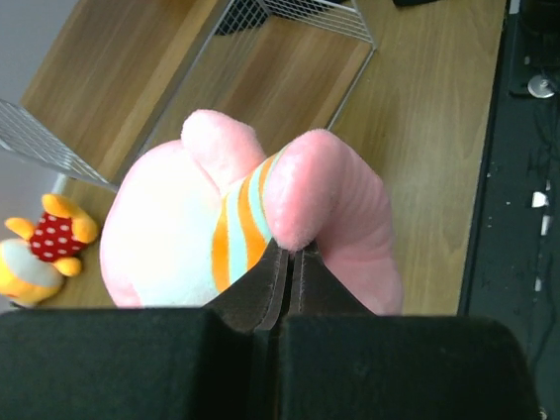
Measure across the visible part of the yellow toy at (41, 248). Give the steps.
Actual size ~ 18.3 cm
Edges: (15, 302), (66, 198)
Apparent size = sqrt((66 - 15)**2 + (302 - 198)**2) = 116 px
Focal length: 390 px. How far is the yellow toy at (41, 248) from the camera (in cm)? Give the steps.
Distance from the camera = focal length * actual size / apparent size = 390 * 18.3 / 116 = 61.5 cm
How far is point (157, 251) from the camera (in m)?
0.172
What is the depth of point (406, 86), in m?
0.499
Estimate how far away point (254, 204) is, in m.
0.146
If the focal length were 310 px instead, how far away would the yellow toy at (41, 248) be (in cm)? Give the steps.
Distance from the camera = focal length * actual size / apparent size = 310 * 18.3 / 116 = 48.9 cm
